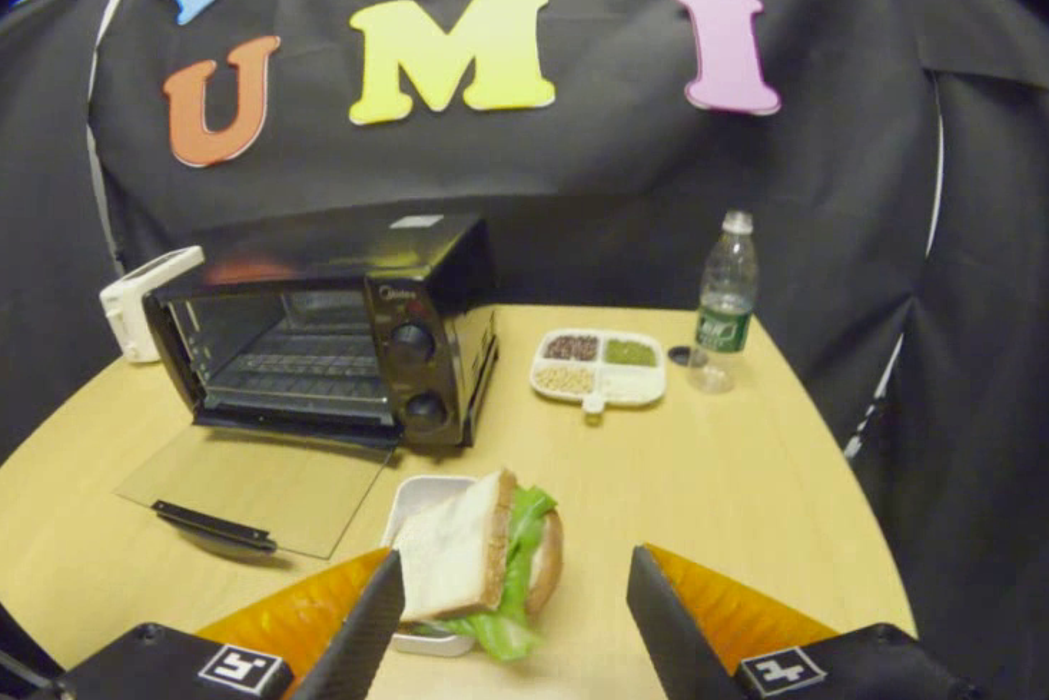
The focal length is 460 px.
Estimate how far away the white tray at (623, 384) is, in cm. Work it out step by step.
Physical size ~ 15.6 cm
Edge pixels: (532, 367), (664, 376)
Size in the image = sqrt((664 - 532)**2 + (376 - 367)**2) = 132 px
Distance from the camera = focal length * physical size / size in the image = 460 * 15.6 / 132 = 54.4 cm
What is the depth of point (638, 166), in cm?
57.7
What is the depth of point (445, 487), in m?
0.355
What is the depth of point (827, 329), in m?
0.672
